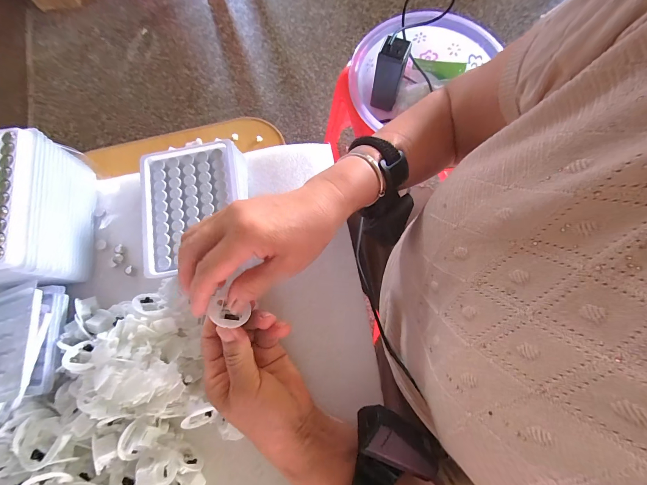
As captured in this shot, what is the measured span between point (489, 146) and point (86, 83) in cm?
169.1

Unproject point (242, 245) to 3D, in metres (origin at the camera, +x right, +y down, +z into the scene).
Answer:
(-0.054, 0.002, 0.193)

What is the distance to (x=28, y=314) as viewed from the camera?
0.852ft

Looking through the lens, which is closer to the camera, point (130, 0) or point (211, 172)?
point (211, 172)

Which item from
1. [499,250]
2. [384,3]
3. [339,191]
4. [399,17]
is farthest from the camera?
[384,3]

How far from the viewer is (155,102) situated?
47.97 inches

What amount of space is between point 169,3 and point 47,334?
5.601 feet

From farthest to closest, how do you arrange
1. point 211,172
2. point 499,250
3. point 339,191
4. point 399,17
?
1. point 399,17
2. point 211,172
3. point 339,191
4. point 499,250

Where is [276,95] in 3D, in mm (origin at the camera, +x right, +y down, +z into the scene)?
(-199, -621, 1228)

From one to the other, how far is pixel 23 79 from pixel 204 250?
1789 mm

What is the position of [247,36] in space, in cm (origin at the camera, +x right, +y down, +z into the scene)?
(-34.4, -92.8, 131.3)

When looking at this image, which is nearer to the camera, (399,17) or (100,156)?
(100,156)

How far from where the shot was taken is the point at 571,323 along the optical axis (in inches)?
6.38

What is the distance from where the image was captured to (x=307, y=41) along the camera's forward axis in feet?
4.235

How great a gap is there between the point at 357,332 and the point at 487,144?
213 mm

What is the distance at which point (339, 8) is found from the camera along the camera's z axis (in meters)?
1.335

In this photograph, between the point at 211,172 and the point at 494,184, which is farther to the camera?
the point at 211,172

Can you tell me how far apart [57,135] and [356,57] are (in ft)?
4.334

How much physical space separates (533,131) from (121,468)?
425mm

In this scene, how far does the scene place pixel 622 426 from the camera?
13.3cm

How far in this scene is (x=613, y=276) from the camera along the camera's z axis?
148 millimetres

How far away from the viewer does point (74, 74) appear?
1298 mm

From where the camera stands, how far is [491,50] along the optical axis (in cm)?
55.6
